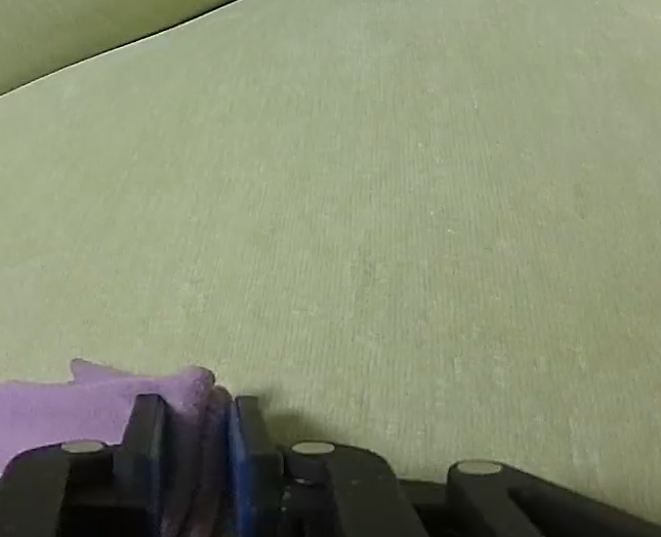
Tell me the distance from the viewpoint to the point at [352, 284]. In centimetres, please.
20.2 cm

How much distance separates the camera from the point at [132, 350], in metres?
0.216 m

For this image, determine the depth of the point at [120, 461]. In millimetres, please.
97 mm

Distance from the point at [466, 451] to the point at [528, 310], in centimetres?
3.9 cm

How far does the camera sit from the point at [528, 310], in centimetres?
17.2 cm

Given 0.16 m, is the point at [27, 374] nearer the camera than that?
no

